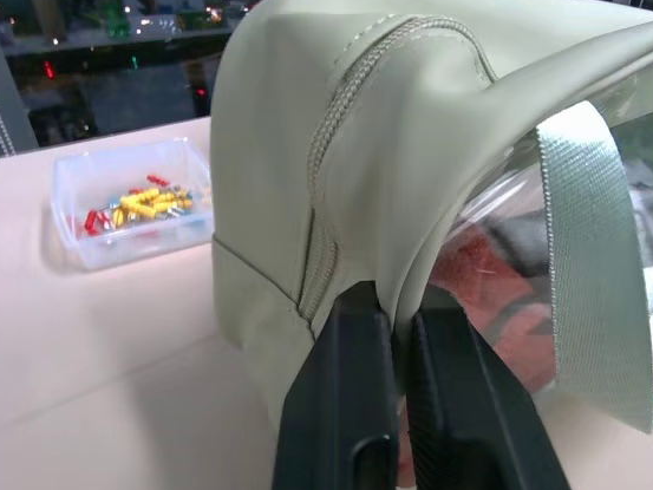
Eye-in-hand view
does pixel x=397, y=233 sit further than 1.6 inches away from the lens yes
Depth of pixel x=96, y=305 from the viewer (inches)? Round it. 12 inches
Pixel x=505, y=132 and pixel x=147, y=389: which of them is farther from the lens? pixel x=147, y=389
What's the length of the vector from pixel x=147, y=389 to pixel x=353, y=174 (inches)? Round it. 7 inches
Looking at this photo, would you say pixel x=353, y=174 is nearer to the camera than pixel x=272, y=273? yes
Can you estimate how far pixel x=397, y=233 is from pixel x=505, y=132 (inches)? Round it. 1 inch
the depth at pixel x=189, y=360 (inches)? Round it. 10 inches
Can you estimate how far pixel x=96, y=305 is from pixel x=272, y=273 (inches)? Round it. 8 inches
